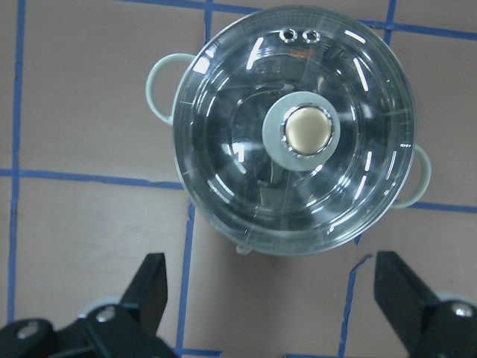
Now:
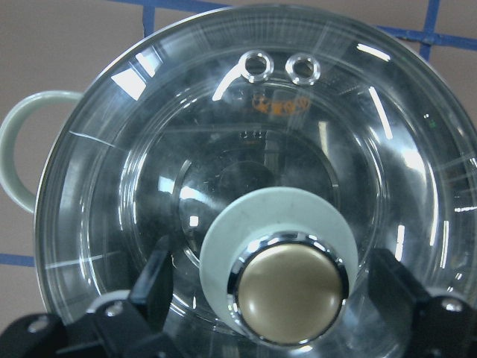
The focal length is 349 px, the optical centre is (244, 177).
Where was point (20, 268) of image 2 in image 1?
[122, 186]
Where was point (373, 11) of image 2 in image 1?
[352, 9]
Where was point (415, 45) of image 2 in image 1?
[381, 31]
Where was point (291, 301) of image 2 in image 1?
[309, 132]
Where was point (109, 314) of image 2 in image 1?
on the gripper
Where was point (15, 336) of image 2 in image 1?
on the gripper
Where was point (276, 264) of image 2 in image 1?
[302, 115]
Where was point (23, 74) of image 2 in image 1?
[127, 56]
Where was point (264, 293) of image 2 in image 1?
[297, 128]
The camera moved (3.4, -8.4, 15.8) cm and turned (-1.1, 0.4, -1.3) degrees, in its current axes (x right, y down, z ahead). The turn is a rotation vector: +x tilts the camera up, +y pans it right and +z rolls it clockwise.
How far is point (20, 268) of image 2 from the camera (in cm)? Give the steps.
Same point in image 1: (122, 186)
Lens distortion: small
With the camera's turn undone = (122, 186) rotated by (1.1, -0.4, 1.3) degrees = (119, 177)
Shift in x = 119 - 20 = 99 px
Pixels from centre = 119 - 244 = -125 px
Depth = (focal length * move right - pixels from centre * move ahead) / shift = (349 * 3.4 - (-125) * 15.8) / 99 = (1186.6 - (-1975)) / 99 = 3161.6 / 99 = 31.9 cm
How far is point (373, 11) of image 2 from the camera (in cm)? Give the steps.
Same point in image 1: (352, 9)
Lens distortion: small
With the camera's turn undone = (352, 9) rotated by (1.1, -0.4, 1.3) degrees = (354, 4)
Shift in x = 354 - 373 = -19 px
Pixels from centre = 354 - 244 = 110 px
Depth = (focal length * move right - pixels from centre * move ahead) / shift = (349 * 3.4 - 110 * 15.8) / (-19) = (1186.6 - 1738) / (-19) = -551.4 / (-19) = 29.0 cm
